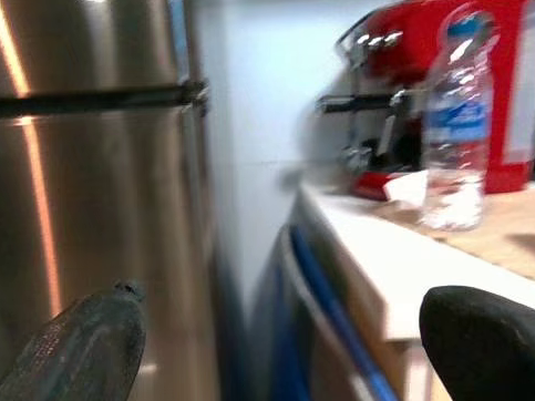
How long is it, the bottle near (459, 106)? 218 mm
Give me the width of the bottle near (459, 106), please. 66 mm
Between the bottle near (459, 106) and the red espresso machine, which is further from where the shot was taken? the red espresso machine
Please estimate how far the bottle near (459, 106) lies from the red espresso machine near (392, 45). 225 mm
